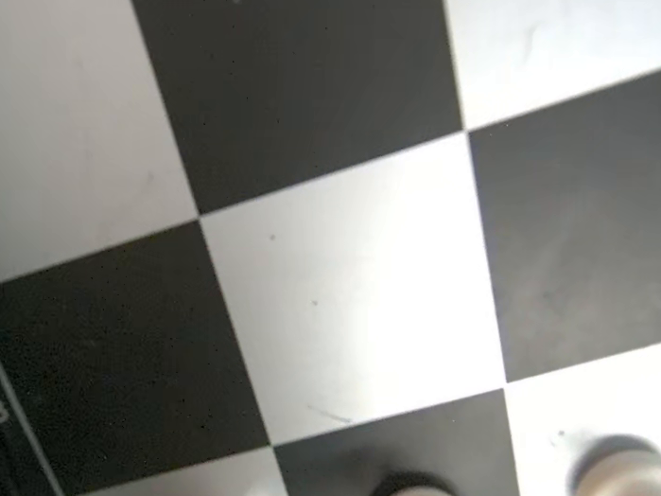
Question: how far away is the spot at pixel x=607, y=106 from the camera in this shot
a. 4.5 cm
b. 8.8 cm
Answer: b. 8.8 cm

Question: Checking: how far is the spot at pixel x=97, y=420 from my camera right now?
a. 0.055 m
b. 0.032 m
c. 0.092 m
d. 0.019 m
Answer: c. 0.092 m

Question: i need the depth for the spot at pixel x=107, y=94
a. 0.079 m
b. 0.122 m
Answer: a. 0.079 m

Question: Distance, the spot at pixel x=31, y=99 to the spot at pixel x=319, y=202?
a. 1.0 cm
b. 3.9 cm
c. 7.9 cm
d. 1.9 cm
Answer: b. 3.9 cm

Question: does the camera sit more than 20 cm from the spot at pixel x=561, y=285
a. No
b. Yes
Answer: a. No

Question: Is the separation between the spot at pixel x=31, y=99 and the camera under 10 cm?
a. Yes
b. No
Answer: a. Yes

